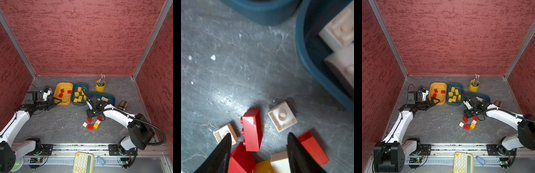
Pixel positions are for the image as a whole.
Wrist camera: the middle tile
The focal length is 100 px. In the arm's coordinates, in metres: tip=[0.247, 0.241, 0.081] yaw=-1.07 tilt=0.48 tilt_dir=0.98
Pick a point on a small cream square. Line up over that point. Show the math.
Small cream square: at (282, 116)
Where the gripper would land: (266, 114)
Error right in the picture ≈ 0.025 m
Error up in the picture ≈ 0.004 m
Picture right, in the arm's axes = (cos(yaw), sin(yaw)) = (cos(-1.07), sin(-1.07)) = (0.480, -0.877)
Picture up, in the arm's axes = (-sin(yaw), cos(yaw)) = (0.877, 0.480)
Move = error right × picture right + error up × picture up = 0.025 × (0.480, -0.877) + 0.004 × (0.877, 0.480) = (0.016, -0.020) m
New position = tip + move = (0.247, 0.241) + (0.016, -0.020) = (0.263, 0.221) m
Distance to move = √(0.016² + (-0.020)²) = 0.026 m
Lined up before moving (within 0.02 m)? 0.026 ≥ 0.02, so no
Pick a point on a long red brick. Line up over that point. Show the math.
Long red brick: at (251, 130)
Where the gripper would land: (266, 114)
Error right in the picture ≈ -0.017 m
Error up in the picture ≈ -0.011 m
Picture right, in the arm's axes = (cos(yaw), sin(yaw)) = (cos(-1.07), sin(-1.07)) = (0.480, -0.877)
Picture up, in the arm's axes = (-sin(yaw), cos(yaw)) = (0.877, 0.480)
Move = error right × picture right + error up × picture up = -0.017 × (0.480, -0.877) + (-0.011) × (0.877, 0.480) = (-0.018, 0.010) m
New position = tip + move = (0.247, 0.241) + (-0.018, 0.010) = (0.229, 0.251) m
Distance to move = √((-0.018)² + 0.010²) = 0.021 m
Lined up before moving (within 0.02 m)? 0.021 ≥ 0.02, so no
